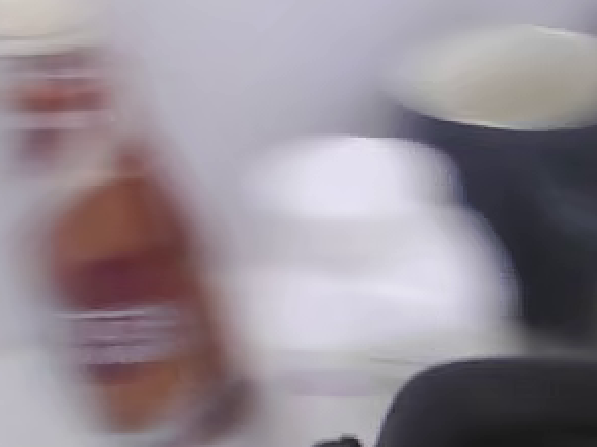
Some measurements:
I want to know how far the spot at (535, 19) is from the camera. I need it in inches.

16.9

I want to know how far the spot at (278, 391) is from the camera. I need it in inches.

14.1

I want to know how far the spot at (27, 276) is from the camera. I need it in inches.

15.3

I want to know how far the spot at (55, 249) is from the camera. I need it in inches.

11.8

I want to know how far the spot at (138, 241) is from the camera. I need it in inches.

11.7

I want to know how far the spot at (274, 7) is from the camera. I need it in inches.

14.9

